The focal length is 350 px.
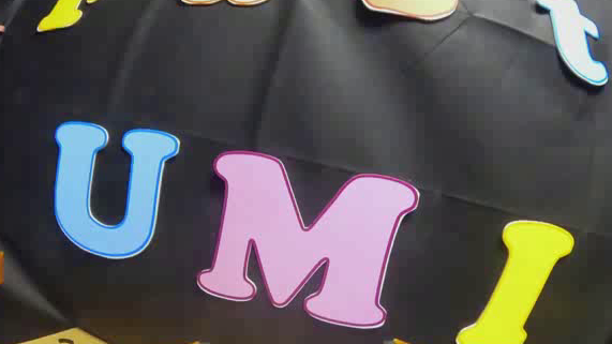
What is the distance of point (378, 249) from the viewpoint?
1.955ft

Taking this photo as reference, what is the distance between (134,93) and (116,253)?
1.350 ft

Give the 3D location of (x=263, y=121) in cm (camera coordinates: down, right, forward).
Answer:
(-10.9, -8.1, 64.0)

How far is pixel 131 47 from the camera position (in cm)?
68.9

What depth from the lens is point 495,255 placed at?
22.15 inches

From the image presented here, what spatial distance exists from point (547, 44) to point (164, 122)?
0.853 m

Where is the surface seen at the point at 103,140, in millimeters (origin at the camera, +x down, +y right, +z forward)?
(-88, -454, 675)

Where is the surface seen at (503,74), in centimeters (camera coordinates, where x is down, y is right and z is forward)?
(-22.9, 39.3, 58.1)

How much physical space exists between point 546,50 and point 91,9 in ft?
3.776

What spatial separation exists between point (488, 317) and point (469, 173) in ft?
1.082

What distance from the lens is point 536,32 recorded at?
57.1 cm

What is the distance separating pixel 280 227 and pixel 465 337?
45.5 cm

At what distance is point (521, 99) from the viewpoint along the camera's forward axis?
57.2 cm

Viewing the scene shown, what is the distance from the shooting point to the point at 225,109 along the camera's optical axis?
651 millimetres

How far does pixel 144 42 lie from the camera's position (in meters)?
0.691

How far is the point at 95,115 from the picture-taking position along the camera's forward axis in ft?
2.279

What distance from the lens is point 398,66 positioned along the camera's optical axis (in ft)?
2.028

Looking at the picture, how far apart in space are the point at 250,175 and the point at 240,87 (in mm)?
198
